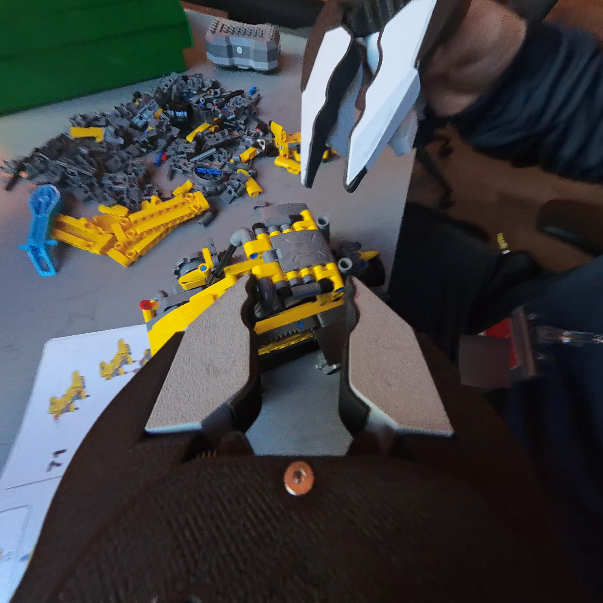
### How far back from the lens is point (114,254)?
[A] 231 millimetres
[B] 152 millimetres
A

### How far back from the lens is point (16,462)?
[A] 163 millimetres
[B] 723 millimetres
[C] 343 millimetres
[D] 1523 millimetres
A

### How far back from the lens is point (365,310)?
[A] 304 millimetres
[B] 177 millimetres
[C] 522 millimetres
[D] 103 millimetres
D

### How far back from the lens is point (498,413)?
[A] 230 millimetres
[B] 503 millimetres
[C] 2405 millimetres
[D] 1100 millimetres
A

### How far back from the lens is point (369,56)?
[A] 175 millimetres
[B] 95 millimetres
A

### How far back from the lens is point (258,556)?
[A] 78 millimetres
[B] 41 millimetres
B

